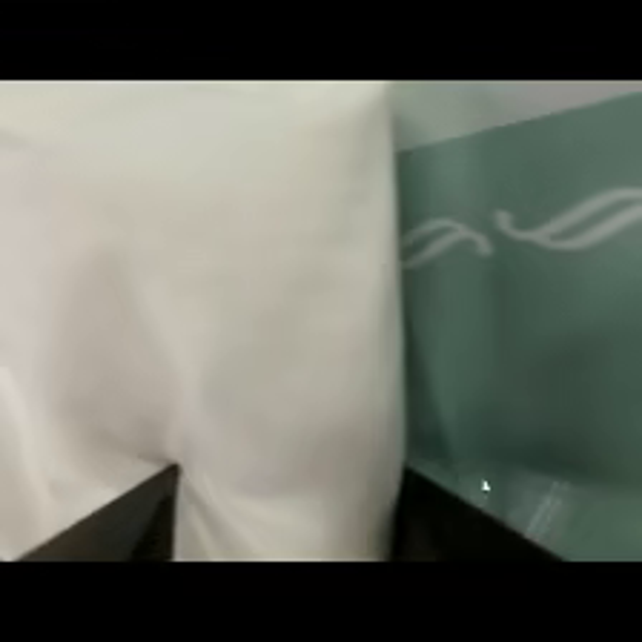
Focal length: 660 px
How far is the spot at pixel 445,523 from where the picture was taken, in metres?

~0.155 m

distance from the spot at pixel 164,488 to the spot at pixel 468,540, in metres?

~0.080 m

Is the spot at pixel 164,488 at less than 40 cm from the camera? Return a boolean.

true

